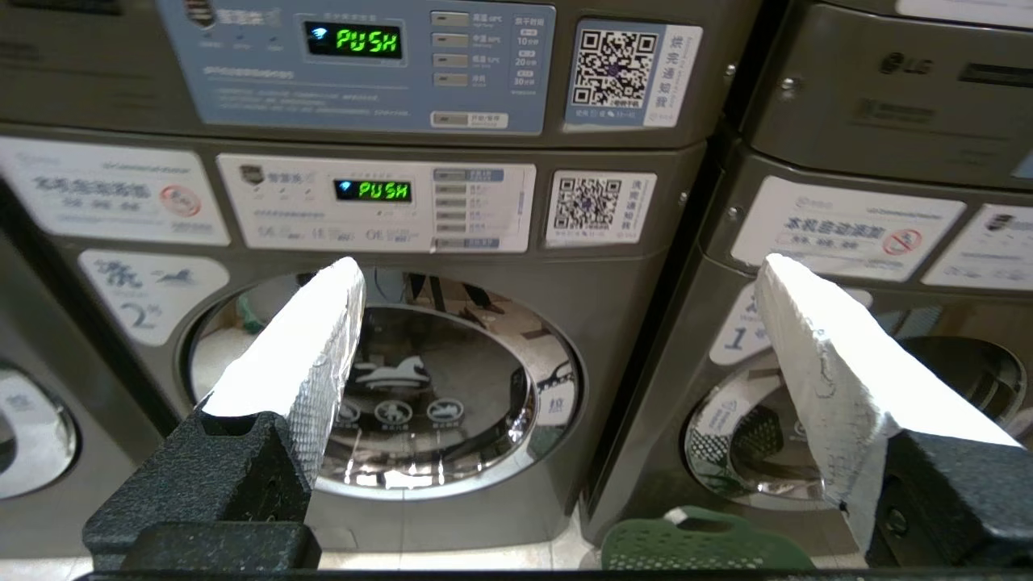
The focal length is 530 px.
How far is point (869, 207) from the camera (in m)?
0.519
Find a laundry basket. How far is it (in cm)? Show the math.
Position in the image: (702, 544)
Endpoints: (604, 537), (786, 537)
Apparent size = 786 - 604 = 182 px
True size ≈ 33.4 cm
Distance = focal length · true size / apparent size = 530 · 33.4 / 182 = 97.3 cm
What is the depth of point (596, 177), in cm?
51.2
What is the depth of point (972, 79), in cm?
42.4
